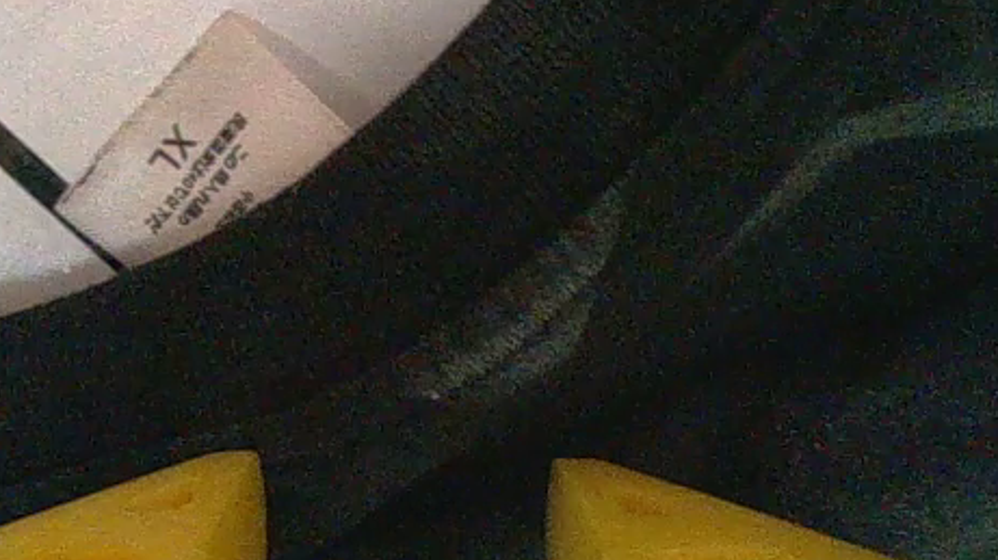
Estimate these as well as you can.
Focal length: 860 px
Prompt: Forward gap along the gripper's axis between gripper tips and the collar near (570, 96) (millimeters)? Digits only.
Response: 16

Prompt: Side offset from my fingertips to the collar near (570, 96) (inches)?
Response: 0.7 to the right

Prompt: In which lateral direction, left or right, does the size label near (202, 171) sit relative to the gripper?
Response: left

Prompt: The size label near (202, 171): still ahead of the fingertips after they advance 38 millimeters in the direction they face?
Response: Nope.

